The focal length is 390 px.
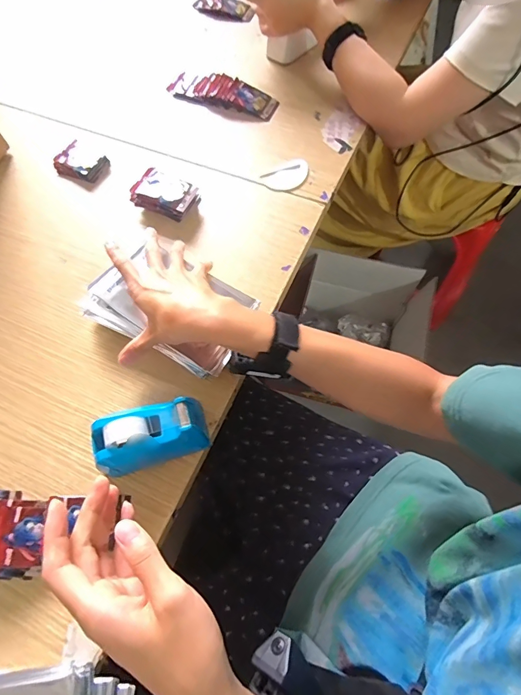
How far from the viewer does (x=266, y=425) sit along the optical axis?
0.584m

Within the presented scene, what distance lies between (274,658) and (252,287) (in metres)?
0.378

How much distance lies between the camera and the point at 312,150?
60.9 cm

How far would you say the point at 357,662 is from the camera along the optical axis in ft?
1.277

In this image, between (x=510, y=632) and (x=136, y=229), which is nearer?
(x=510, y=632)

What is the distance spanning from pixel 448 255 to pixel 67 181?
3.589 feet

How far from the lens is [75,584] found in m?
0.244

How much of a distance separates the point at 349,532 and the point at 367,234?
0.804 metres

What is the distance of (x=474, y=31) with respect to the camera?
512 millimetres

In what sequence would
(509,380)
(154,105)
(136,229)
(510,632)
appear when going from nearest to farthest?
1. (510,632)
2. (509,380)
3. (136,229)
4. (154,105)

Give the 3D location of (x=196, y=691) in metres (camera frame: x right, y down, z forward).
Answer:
(-0.037, 0.200, 0.229)

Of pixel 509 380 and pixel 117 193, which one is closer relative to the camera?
pixel 509 380

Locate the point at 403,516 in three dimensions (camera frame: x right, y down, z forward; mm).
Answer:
(172, 202, 471)

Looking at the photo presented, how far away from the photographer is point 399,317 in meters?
1.208

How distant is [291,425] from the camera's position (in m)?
0.585

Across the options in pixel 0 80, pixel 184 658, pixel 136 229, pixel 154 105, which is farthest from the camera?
pixel 0 80

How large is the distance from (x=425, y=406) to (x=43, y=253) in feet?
1.699

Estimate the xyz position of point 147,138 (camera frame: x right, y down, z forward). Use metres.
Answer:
(-0.190, -0.351, 0.662)

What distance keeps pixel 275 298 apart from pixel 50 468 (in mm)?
322

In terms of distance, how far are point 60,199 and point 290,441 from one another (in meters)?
0.484

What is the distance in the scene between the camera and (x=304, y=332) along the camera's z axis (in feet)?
1.297

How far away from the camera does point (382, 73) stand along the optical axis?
59.8 cm
